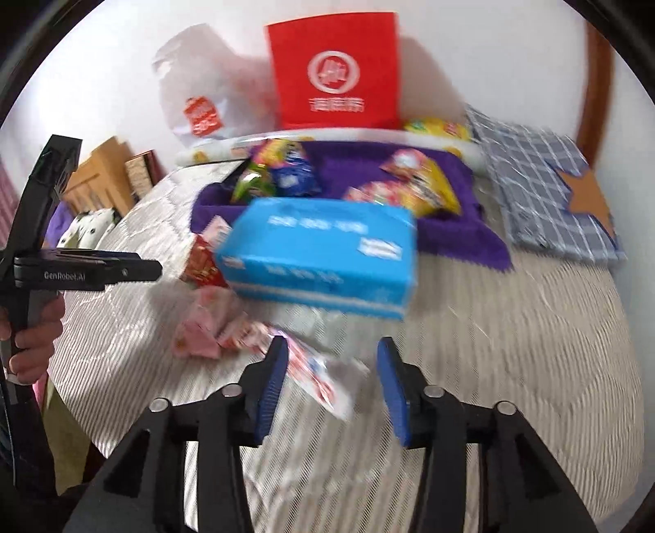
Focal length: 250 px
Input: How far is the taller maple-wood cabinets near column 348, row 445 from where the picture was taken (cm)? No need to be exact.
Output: The camera can't see the taller maple-wood cabinets from here.
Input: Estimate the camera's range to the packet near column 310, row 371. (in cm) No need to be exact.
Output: 17 cm, roughly.
